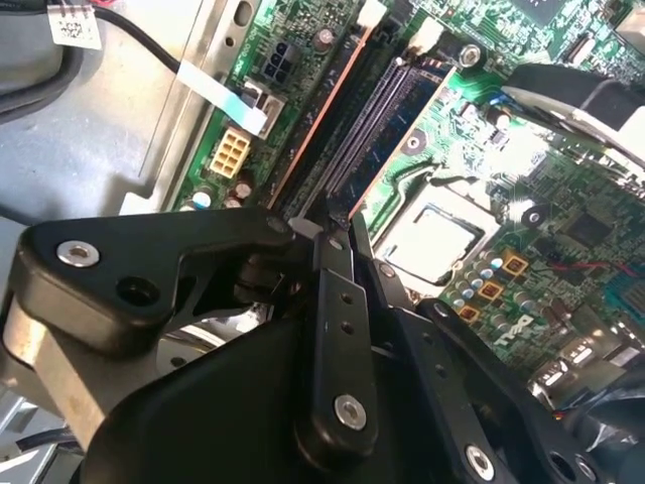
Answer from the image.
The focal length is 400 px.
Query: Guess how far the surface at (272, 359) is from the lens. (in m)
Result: 0.076 meters
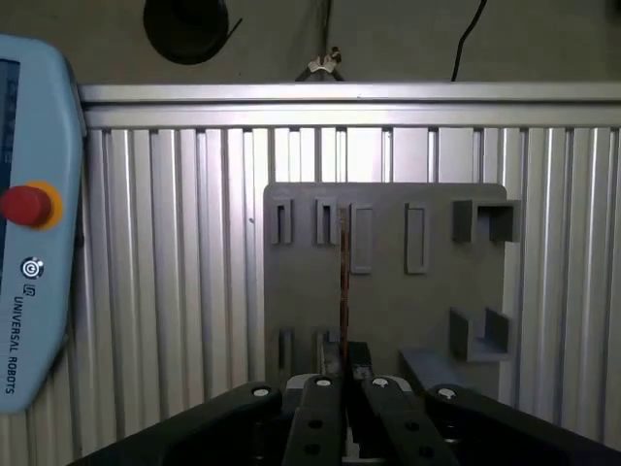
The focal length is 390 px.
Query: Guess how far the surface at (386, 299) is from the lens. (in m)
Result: 0.328 meters
